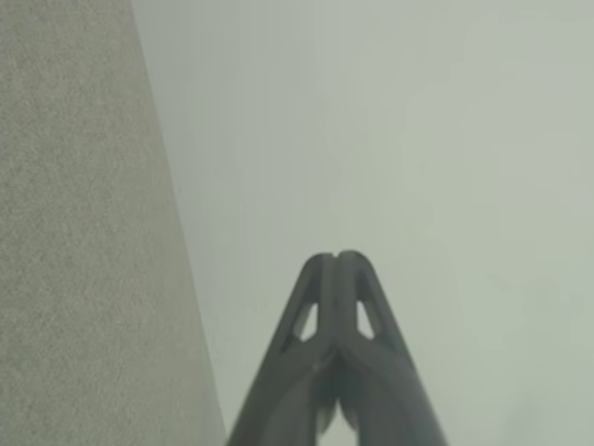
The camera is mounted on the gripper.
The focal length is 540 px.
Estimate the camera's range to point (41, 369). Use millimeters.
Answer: 237 mm.
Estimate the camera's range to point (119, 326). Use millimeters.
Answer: 309 mm.
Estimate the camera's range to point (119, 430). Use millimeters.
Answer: 308 mm.
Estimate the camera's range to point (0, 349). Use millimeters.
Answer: 212 mm.
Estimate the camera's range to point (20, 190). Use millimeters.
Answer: 224 mm.
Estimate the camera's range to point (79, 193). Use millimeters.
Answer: 269 mm.
